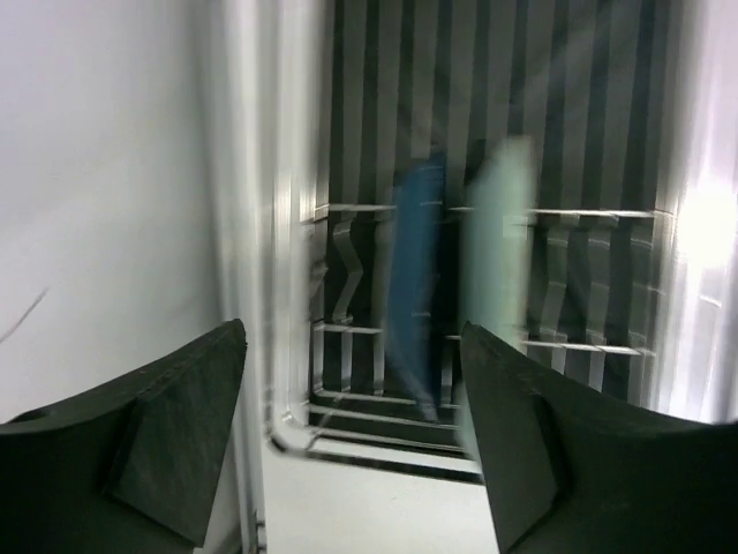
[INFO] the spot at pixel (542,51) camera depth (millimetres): 358
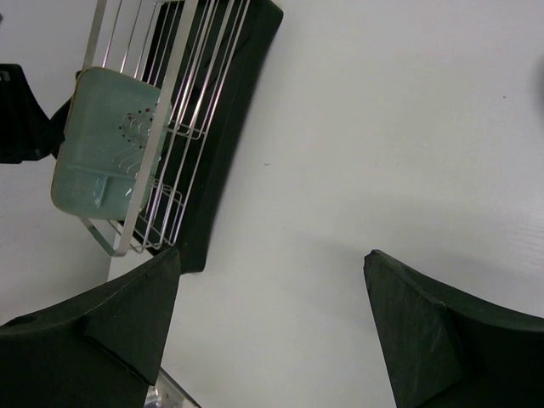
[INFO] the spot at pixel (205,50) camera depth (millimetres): 496
